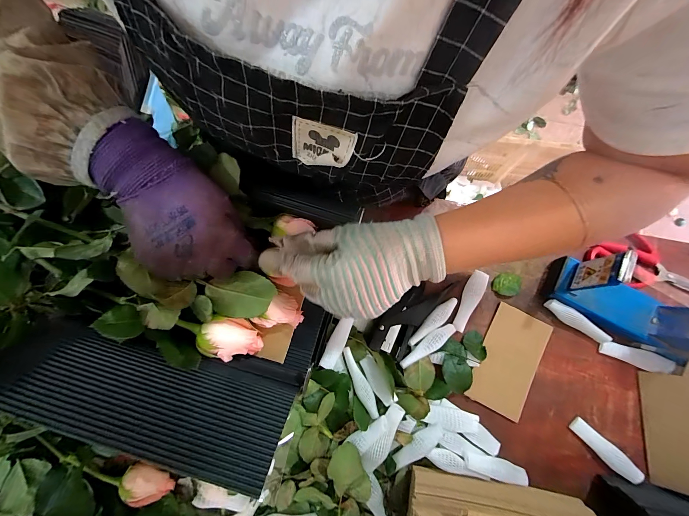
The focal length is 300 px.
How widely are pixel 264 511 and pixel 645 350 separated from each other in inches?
20.99

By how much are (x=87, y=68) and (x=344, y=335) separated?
0.342 metres

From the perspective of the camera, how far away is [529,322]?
0.428m

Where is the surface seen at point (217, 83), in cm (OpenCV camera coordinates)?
(-7.5, -10.3, 18.0)

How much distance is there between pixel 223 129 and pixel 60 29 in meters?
0.138

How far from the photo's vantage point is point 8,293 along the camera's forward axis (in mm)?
228

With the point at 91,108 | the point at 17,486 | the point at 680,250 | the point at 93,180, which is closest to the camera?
the point at 91,108

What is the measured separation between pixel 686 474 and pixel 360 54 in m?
0.655

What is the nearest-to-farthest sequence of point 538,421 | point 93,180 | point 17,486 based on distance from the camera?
point 93,180
point 17,486
point 538,421

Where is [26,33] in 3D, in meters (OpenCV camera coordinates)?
(-0.206, -0.146, 0.198)

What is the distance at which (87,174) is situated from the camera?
222 millimetres

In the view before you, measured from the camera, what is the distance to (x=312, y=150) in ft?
0.710

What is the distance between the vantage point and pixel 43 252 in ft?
0.848

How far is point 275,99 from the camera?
17.7 centimetres

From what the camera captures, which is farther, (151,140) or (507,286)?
(507,286)

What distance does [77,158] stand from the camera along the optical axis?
0.213 metres

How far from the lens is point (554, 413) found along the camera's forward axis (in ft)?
1.333

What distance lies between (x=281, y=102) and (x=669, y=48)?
0.204m

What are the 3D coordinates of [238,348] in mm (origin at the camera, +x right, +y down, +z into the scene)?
(-92, 79, 265)

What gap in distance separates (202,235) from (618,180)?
30.7 cm

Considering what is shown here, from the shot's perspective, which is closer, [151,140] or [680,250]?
[151,140]

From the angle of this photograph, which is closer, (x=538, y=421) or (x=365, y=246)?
(x=365, y=246)

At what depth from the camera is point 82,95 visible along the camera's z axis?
0.202 m
